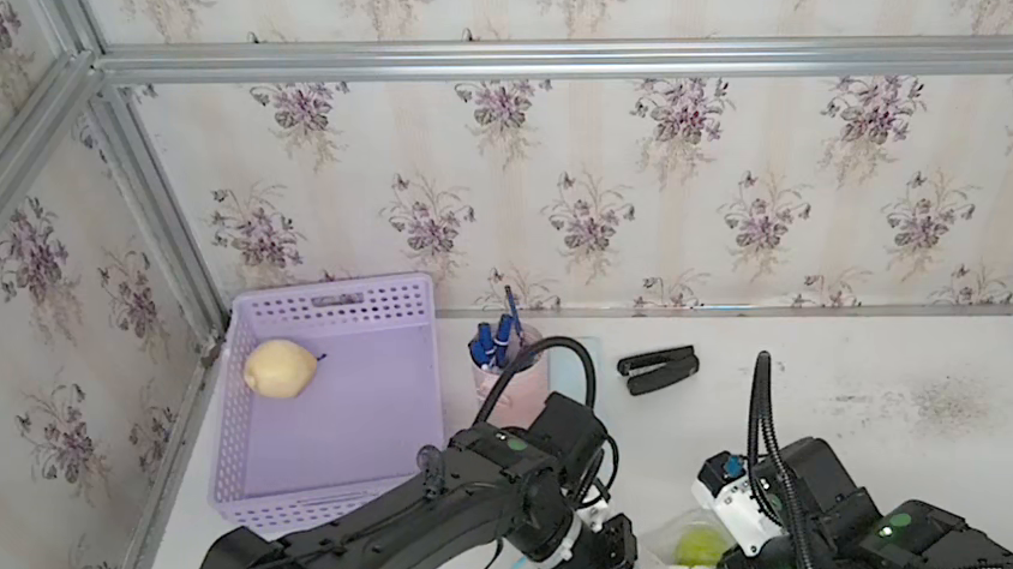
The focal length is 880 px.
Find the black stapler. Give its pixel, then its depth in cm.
(659, 367), 113.7 cm
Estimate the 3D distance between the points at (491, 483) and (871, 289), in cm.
81.1
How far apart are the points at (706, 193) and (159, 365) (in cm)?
74.1
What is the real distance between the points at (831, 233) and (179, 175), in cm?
83.8
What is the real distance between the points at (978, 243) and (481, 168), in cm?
67.2
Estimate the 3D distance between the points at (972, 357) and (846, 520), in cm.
63.9
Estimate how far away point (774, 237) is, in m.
1.19
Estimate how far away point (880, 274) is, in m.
1.24
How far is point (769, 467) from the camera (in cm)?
69.0
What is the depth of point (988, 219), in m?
1.17
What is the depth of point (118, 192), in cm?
104.4
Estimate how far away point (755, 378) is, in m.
0.71
